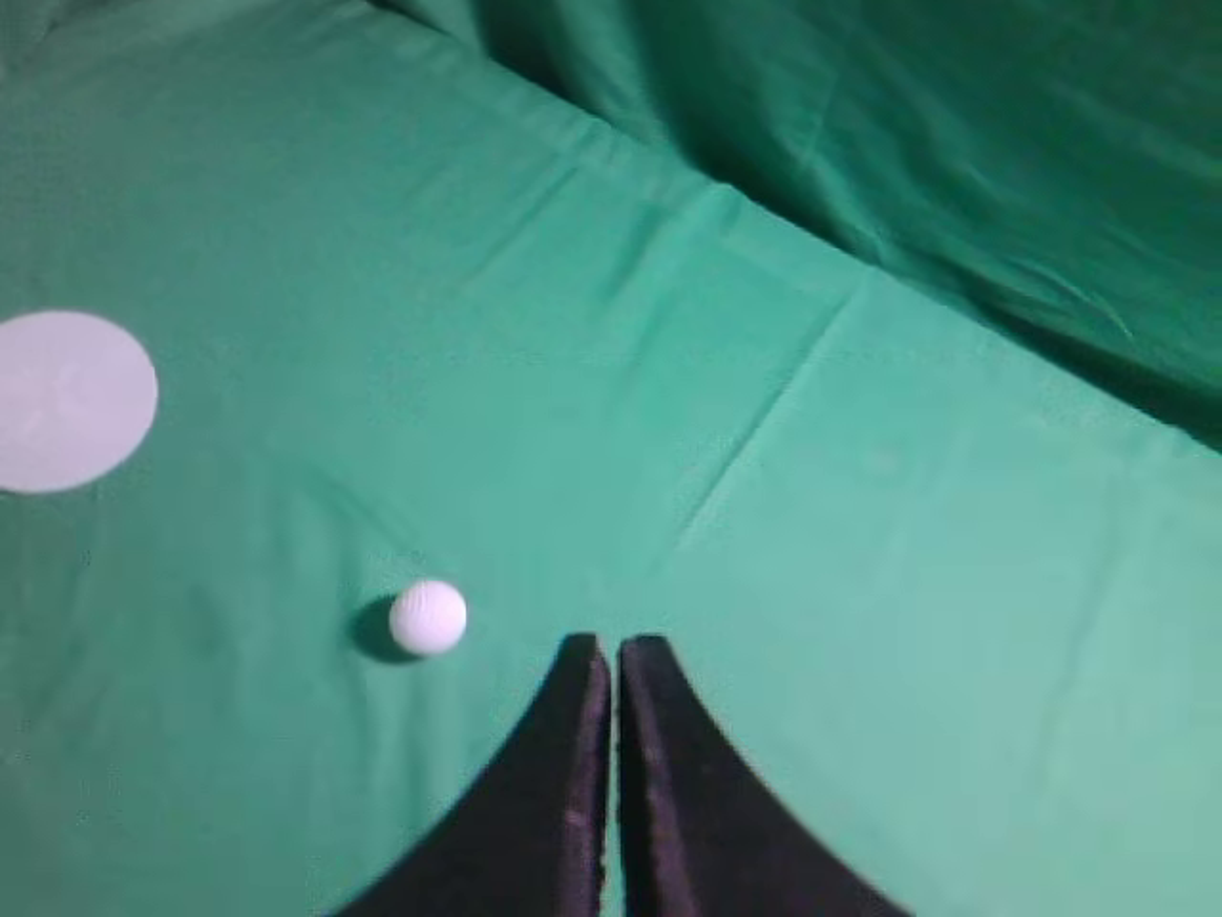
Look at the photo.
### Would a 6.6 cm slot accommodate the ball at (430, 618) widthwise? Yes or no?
yes

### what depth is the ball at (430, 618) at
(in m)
0.499 m

